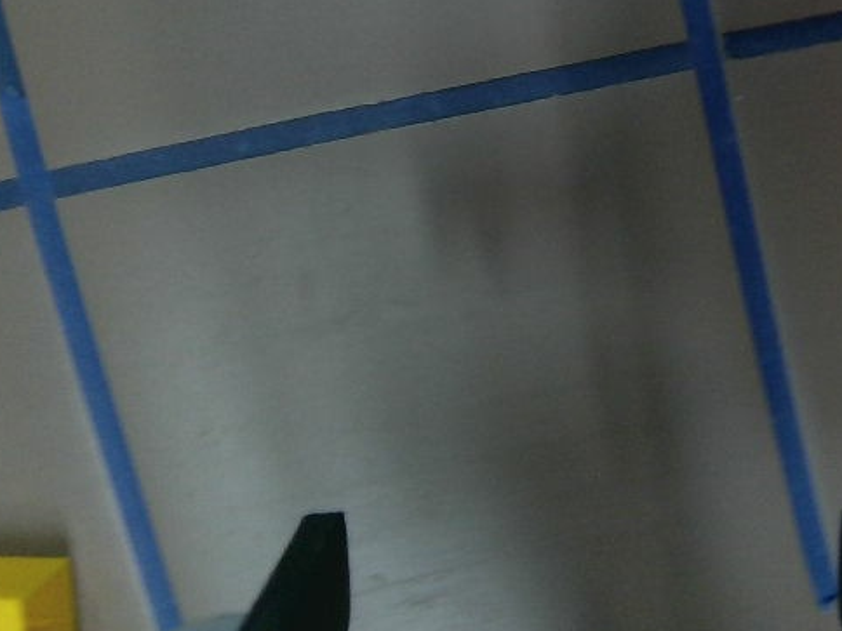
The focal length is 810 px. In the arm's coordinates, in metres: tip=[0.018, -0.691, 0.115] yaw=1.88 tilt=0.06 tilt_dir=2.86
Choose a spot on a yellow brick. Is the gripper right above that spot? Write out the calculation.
Yellow brick: pixel (18, 604)
Spot straight below the gripper: (563, 372)
Offset right in the image ≈ -0.182 m
Offset up in the image ≈ -0.069 m
Image right, in the arm's axes = (cos(yaw), sin(yaw)) = (cos(1.88), sin(1.88)) = (-0.304, 0.953)
Image up, in the arm's axes = (-sin(yaw), cos(yaw)) = (-0.953, -0.304)
Move = offset right × image right + offset up × image up = -0.182 × (-0.304, 0.953) + (-0.069) × (-0.953, -0.304) = (0.121, -0.152) m
New position = tip + move = (0.018, -0.691) + (0.121, -0.152) = (0.139, -0.843) m
Length of the move = √(0.121² + (-0.152)²) = 0.194 m
Lined up (within 0.02 m)? 0.194 ≥ 0.02, so no
